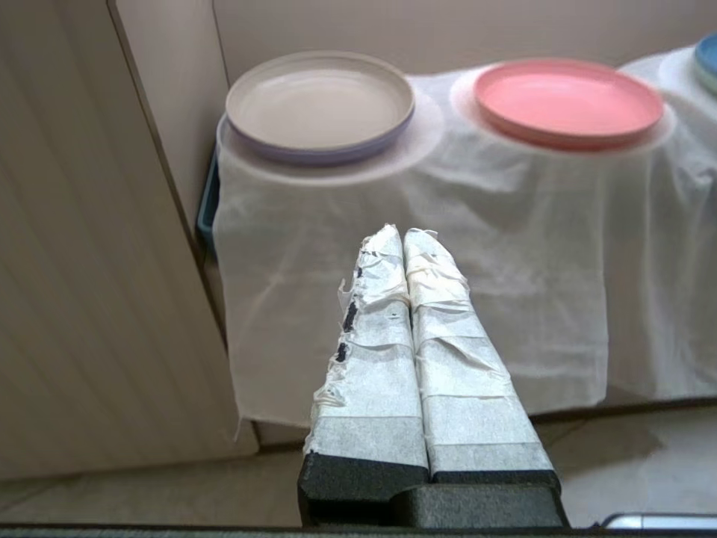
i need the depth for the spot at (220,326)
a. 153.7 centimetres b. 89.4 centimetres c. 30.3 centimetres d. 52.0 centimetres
d
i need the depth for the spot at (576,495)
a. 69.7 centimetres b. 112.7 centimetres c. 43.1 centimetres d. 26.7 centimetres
a
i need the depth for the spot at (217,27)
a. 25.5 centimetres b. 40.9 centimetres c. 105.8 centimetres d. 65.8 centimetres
d
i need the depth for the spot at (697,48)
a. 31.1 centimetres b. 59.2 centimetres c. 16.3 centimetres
b
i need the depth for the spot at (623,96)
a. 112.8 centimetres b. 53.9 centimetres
b
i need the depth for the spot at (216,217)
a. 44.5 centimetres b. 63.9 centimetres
a
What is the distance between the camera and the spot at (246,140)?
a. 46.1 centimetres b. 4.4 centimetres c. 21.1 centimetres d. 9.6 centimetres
a
